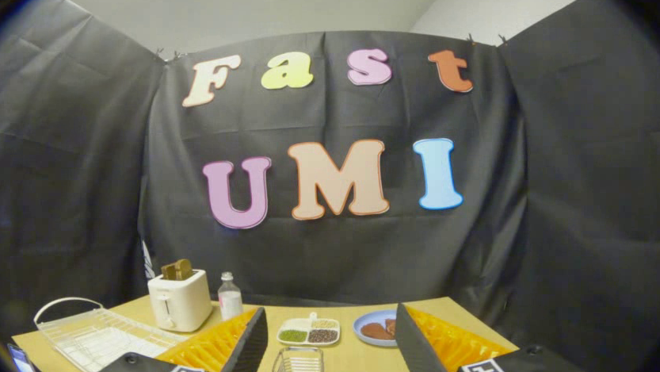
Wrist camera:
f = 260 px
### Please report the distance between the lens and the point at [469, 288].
It's 0.800 m away.

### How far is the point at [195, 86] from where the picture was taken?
That's 1.113 m.

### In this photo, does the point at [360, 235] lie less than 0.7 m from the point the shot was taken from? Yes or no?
no

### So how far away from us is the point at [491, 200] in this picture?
I'd say 0.854 m.

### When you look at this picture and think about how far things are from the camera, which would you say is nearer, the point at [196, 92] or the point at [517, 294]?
The nearer one is the point at [517, 294].

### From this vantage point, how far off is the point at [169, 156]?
Roughly 1.037 m from the viewpoint.

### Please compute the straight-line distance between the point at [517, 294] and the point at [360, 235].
They're about 0.704 m apart.

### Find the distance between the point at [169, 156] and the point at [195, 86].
0.436 m or so.

